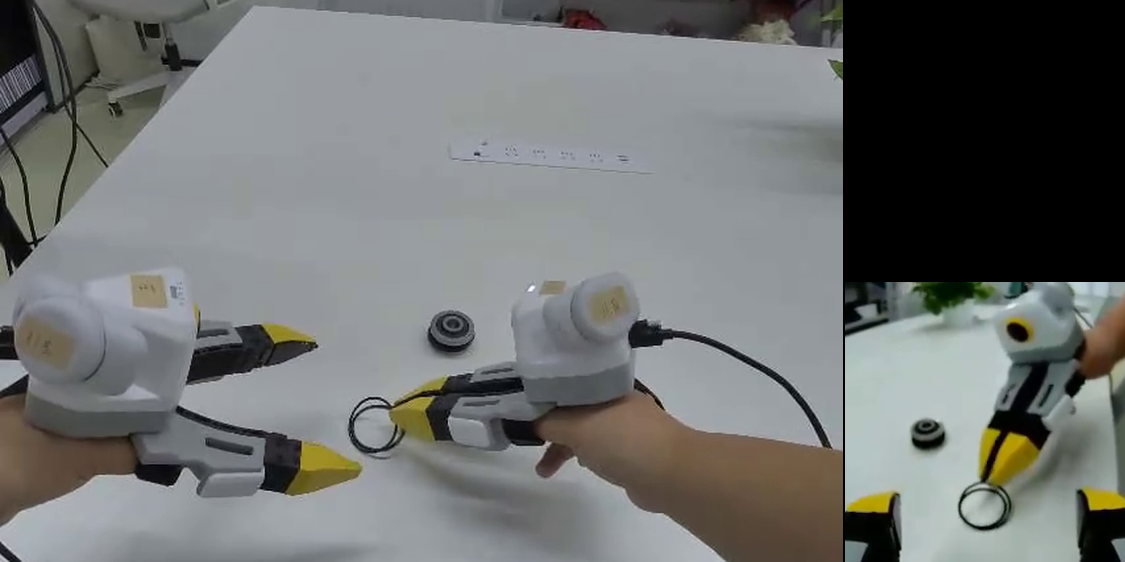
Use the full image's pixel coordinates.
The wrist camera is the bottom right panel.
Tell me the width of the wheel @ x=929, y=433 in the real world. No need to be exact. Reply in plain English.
Maybe 0.04 m.

